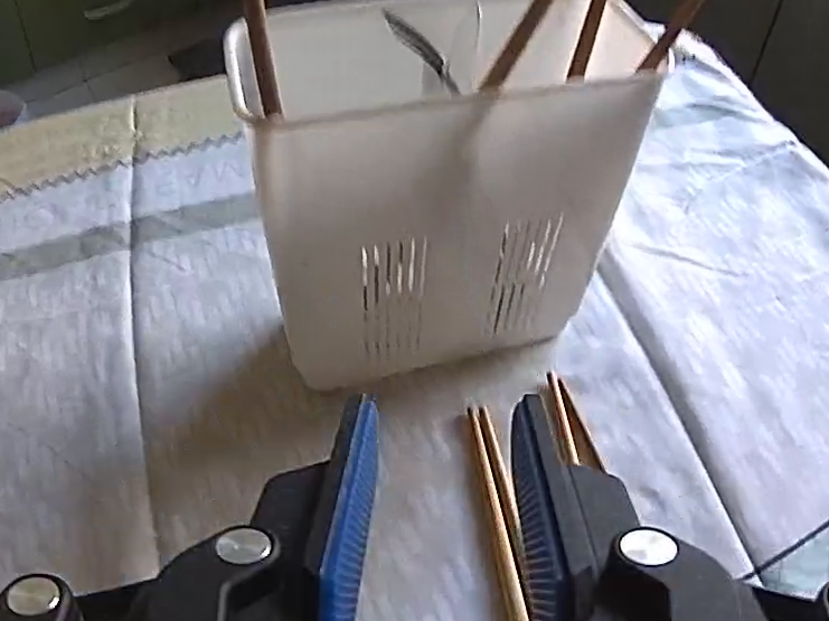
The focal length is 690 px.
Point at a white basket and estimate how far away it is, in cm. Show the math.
Pixel: (432, 226)
Endpoints: (261, 209), (648, 120)
Size in pixels = sqrt((648 - 261)^2 + (209 - 120)^2) = 397 px
Physical size: about 13.3 cm
Distance from the camera = focal length * physical size / size in pixels = 690 * 13.3 / 397 = 23.1 cm
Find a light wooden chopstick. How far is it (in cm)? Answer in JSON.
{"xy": [481, 453], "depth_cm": 28.7}
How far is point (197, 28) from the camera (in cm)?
174.4
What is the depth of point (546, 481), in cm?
9.6
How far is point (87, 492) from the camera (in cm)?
26.0
